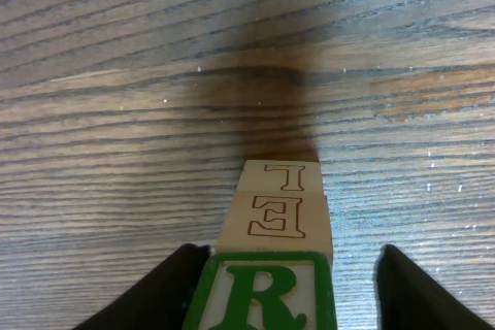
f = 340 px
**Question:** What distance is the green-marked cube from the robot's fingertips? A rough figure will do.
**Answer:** 1 inch

